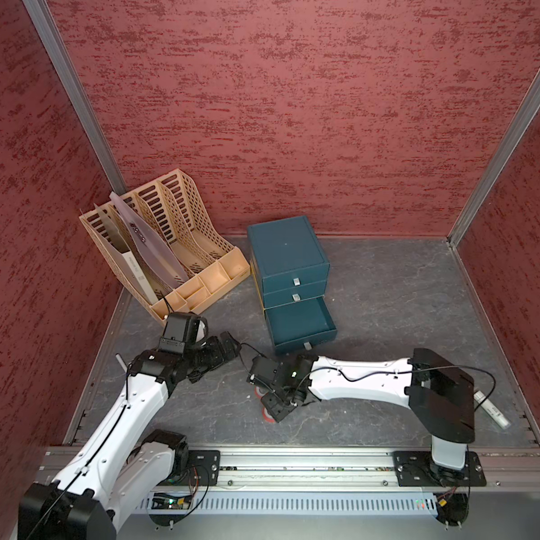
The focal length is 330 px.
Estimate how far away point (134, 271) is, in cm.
82.0
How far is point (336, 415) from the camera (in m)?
0.839
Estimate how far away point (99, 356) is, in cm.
98.3
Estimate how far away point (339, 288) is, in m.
1.090
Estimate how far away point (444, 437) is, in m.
0.489
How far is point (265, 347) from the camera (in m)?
0.967
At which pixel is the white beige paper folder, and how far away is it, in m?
(140, 272), 0.831 m
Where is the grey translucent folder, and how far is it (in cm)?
(172, 271), 113.2 cm
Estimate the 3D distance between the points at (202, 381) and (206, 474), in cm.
22.0
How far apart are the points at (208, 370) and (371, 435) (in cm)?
43.8
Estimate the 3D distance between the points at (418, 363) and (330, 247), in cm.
76.8
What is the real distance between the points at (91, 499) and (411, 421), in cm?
72.1
